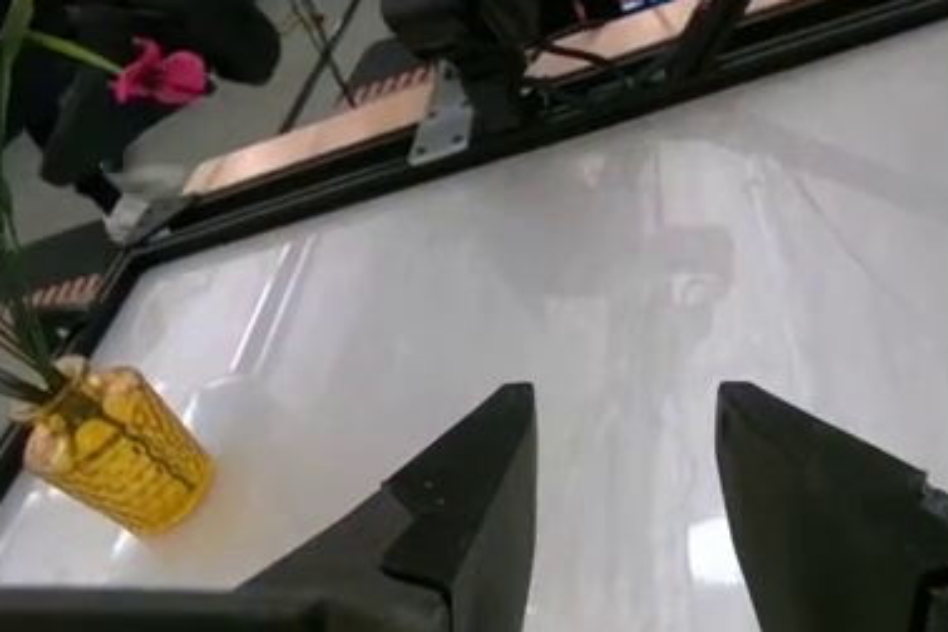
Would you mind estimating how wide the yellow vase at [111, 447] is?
6.9 centimeters
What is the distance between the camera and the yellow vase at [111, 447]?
44.0 centimeters
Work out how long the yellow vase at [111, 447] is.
9.9 centimeters
